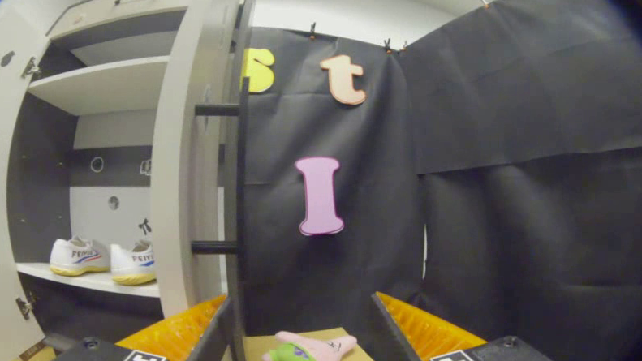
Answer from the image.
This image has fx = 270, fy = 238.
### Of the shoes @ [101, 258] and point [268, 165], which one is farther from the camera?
Point [268, 165].

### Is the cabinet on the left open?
Yes, it's open.

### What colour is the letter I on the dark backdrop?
The letter I is light purple-pink.

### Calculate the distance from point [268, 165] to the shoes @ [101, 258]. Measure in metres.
0.646 metres.

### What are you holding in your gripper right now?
Nothing.

